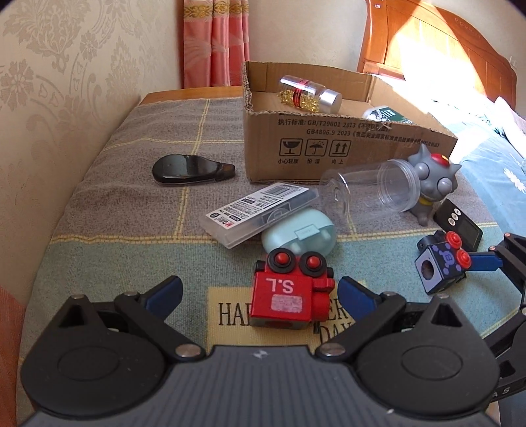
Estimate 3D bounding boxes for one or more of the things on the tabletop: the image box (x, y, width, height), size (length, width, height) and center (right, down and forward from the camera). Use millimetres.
red toy train: [250, 248, 85, 81]; [51, 47, 30]; [19, 53, 155] mm

